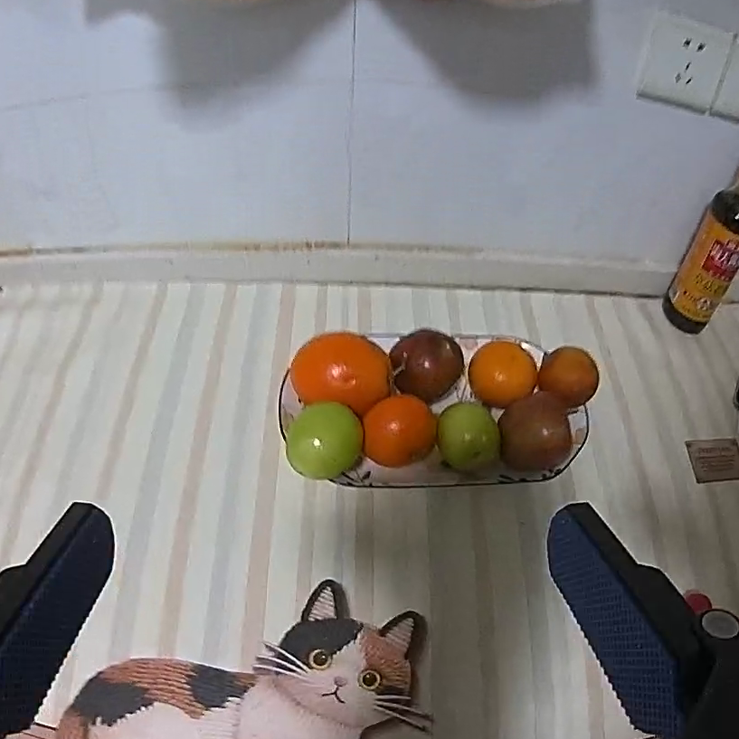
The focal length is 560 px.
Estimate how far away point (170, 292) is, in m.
0.590
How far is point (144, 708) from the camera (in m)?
0.323
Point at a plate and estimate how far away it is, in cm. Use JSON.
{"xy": [431, 474], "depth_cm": 43.7}
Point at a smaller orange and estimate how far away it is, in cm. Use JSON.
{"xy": [402, 425], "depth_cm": 41.4}
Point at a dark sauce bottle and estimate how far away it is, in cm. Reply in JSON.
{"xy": [723, 241], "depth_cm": 45.9}
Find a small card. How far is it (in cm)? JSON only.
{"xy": [718, 461], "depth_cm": 44.7}
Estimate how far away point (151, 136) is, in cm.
47.1
